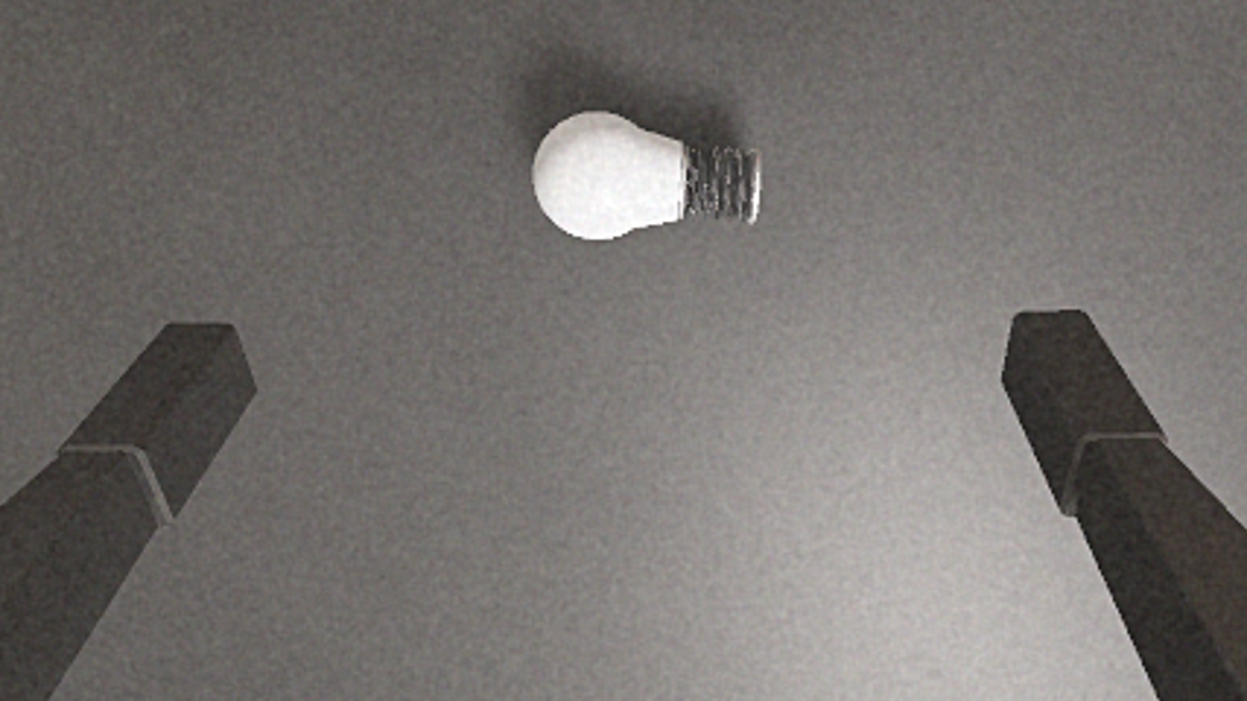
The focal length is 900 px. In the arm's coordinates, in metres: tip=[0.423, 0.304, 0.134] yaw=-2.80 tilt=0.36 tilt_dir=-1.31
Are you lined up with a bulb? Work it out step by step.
Bulb: pixel (638, 179)
Going straight down, the gripper lands at: (642, 251)
Offset right in the picture ≈ 0.000 m
Offset up in the picture ≈ 0.016 m
Picture right, in the arm's axes = (cos(yaw), sin(yaw)) = (cos(-2.80), sin(-2.80)) = (-0.942, -0.335)
Picture up, in the arm's axes = (-sin(yaw), cos(yaw)) = (0.335, -0.942)
Move = offset right × picture right + offset up × picture up = 0.000 × (-0.942, -0.335) + 0.016 × (0.335, -0.942) = (0.005, -0.015) m
New position = tip + move = (0.423, 0.304) + (0.005, -0.015) = (0.428, 0.289) m
Length of the move = √(0.005² + (-0.015)²) = 0.016 m
Lined up (within 0.02 m)? 0.016 < 0.02, so yes
